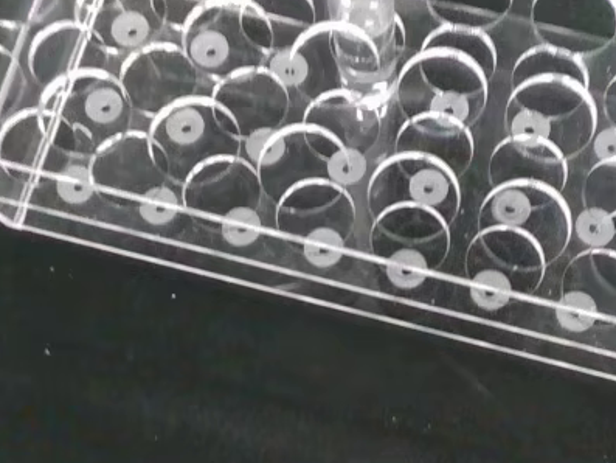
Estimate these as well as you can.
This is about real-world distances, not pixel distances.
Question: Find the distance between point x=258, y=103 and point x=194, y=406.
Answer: roughly 8.8 centimetres

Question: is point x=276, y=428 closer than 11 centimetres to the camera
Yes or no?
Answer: no

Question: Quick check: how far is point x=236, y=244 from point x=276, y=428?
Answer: roughly 5.2 centimetres

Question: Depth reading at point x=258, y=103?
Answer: roughly 27.6 centimetres

